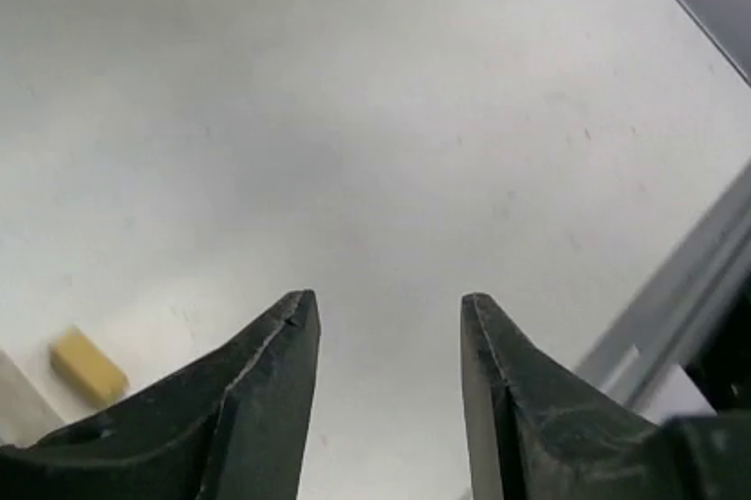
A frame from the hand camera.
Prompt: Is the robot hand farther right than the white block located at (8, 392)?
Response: Yep.

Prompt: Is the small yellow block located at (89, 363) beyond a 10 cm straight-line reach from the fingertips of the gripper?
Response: Yep.

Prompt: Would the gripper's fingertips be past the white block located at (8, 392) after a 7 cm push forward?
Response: Yep.

